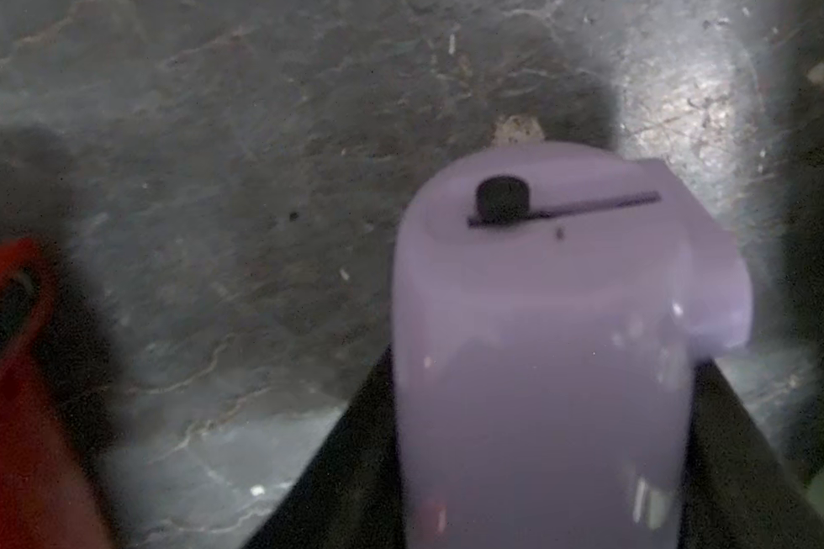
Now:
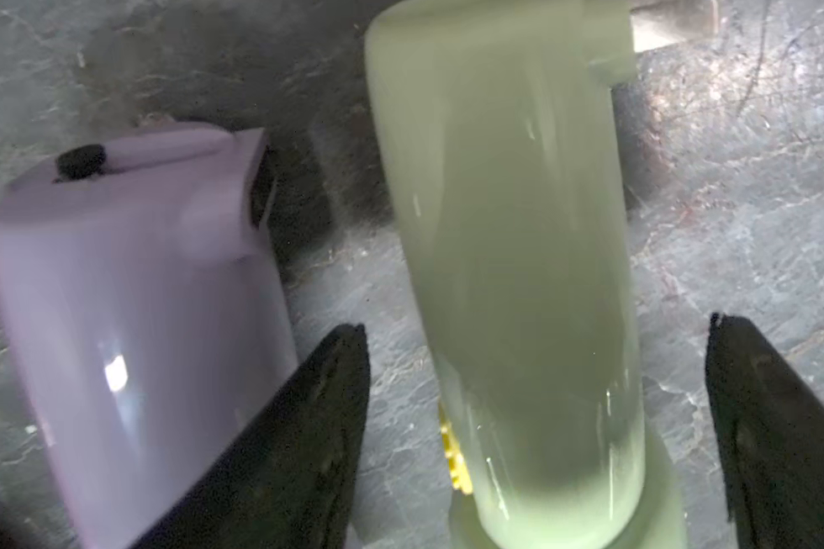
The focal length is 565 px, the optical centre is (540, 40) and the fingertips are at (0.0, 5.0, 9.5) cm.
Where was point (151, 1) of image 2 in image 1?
out of view
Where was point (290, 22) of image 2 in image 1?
[704, 19]
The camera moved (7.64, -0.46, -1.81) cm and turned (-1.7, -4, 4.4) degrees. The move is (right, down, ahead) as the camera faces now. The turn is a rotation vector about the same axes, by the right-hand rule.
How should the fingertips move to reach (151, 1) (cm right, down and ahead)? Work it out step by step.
In image 1: out of view, so can't triangulate
Depth ≈ 10.0 cm
Right of the camera = (x - centre x) × depth / focal length = (151 - 540) × 10.0 / 565 = -6.9 cm
Down from the camera = (y - centre y) × depth / focal length = (1 - 40) × 10.0 / 565 = -0.7 cm
Offset = (right, down, depth) - fingertips = (-6.9, -0.7, 10.0) - (0.0, 5.0, 9.5) = (-6.9, -5.7, 0.5) cm
Would closing now pinch that exact spot? no
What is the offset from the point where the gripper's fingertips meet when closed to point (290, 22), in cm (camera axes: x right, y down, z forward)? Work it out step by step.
In image 1: (704, 19)
Lens distortion: small
Corrected for the turn = (704, 19) rotated by (1.7, 4, -4.4) degrees = (745, -13)
Disparity in x = 745 - 290 = 455 px
Pixels from centre = 745 - 540 = 205 px
Depth = (focal length × move right - pixels from centre × move ahead) / disparity = (565 × 7.64 - 205 × (-1.81)) / 455 = (4316.6 - (-371.05)) / 455 = 4687.65 / 455 = 10.3 cm
Right of the camera = (x - centre x) × depth / focal length = (290 - 540) × 10.3 / 565 = -4.6 cm
Down from the camera = (y - centre y) × depth / focal length = (22 - 40) × 10.3 / 565 = -0.3 cm
Offset = (right, down, depth) - fingertips = (-4.6, -0.3, 10.3) - (0.0, 5.0, 9.5) = (-4.6, -5.3, 0.8) cm
Would closing now pinch that exact spot? no
